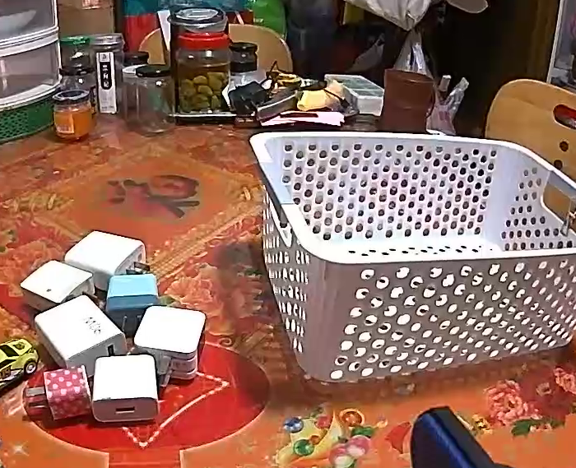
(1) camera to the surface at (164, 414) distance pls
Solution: 33.0 cm
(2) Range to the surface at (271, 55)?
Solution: 127.0 cm
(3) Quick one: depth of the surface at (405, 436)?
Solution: 33.4 cm
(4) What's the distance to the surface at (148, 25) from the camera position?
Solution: 121.4 cm
